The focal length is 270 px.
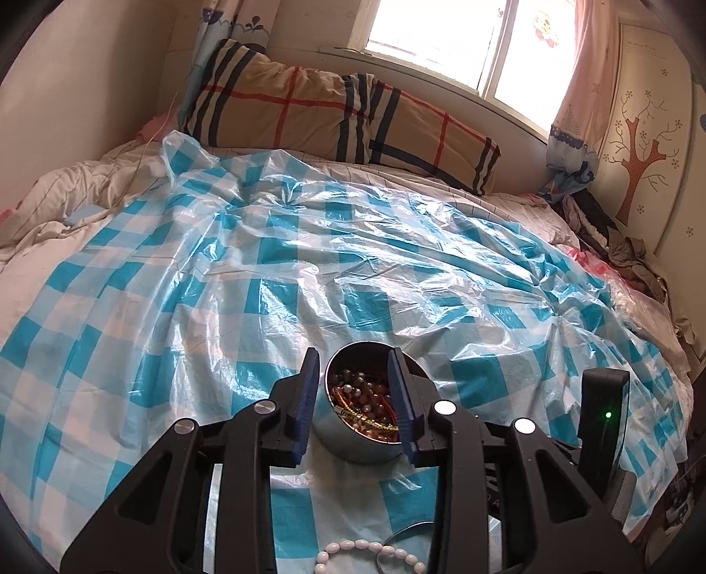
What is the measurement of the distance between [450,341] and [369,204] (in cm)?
43.2

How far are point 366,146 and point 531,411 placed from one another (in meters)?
0.87

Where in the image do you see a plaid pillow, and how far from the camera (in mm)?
(308, 110), 711 mm

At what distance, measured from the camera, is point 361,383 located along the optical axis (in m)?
0.22

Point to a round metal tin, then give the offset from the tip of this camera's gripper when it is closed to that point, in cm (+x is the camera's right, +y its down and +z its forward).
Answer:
(348, 446), offset (-0.2, 8.1, 4.4)

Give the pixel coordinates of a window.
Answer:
[441, 39]

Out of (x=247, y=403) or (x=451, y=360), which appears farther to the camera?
(x=451, y=360)

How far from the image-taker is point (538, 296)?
1.423ft

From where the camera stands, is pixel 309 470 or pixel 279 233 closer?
pixel 309 470

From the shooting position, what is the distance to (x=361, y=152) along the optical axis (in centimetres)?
82.1

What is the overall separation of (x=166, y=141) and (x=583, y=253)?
4.741 ft

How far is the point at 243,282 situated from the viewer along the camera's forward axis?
0.959 ft

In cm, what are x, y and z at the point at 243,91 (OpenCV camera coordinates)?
(-33.2, -60.8, 63.4)

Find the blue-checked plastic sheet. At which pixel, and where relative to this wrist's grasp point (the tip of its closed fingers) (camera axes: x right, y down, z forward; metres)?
(220, 264), offset (-0.169, -0.065, 0.193)

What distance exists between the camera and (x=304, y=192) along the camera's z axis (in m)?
0.60

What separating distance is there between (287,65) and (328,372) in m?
1.05

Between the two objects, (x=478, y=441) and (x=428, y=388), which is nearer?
(x=478, y=441)

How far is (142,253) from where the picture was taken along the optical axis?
0.28 m

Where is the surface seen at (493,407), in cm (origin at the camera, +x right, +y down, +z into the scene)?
(14.8, 12.4, 23.4)

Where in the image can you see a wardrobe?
(644, 132)

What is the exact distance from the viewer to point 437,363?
27.9 centimetres

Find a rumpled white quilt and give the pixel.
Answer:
[66,198]

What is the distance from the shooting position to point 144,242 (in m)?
0.30
